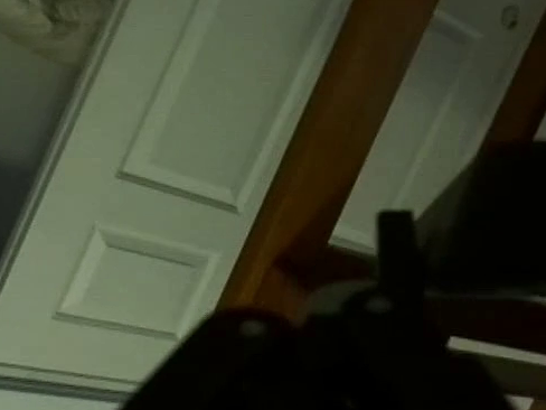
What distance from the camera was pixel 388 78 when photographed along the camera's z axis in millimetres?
868

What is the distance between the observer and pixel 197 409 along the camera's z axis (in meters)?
0.103

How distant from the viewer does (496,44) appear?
1060 millimetres

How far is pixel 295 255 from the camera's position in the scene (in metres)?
0.900

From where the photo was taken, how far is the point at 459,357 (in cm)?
10.3

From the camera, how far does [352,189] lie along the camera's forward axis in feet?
3.218

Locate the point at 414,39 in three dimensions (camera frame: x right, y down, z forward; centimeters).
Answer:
(15.3, -17.8, 86.7)

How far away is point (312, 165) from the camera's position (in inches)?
34.45

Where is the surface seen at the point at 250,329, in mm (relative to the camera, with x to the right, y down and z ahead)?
(-3, 18, 118)

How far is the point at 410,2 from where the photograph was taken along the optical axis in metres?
0.850

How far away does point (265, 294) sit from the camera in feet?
2.967
